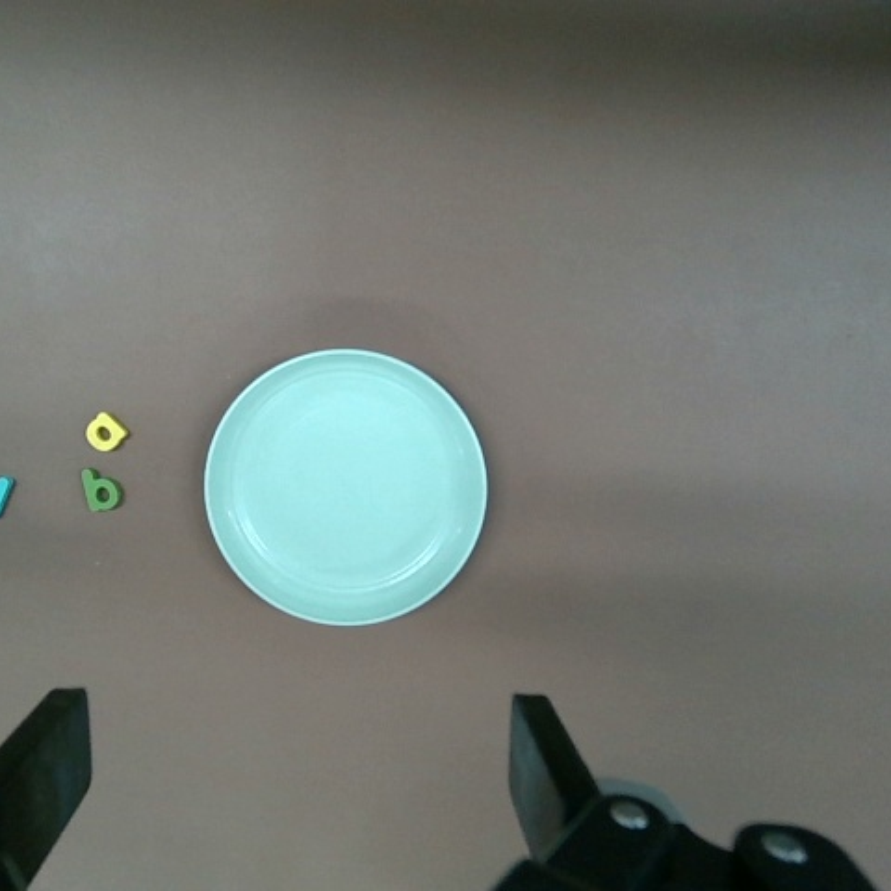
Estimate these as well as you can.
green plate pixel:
(346, 485)
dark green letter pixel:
(101, 490)
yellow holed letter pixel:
(104, 431)
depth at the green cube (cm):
Not in view.
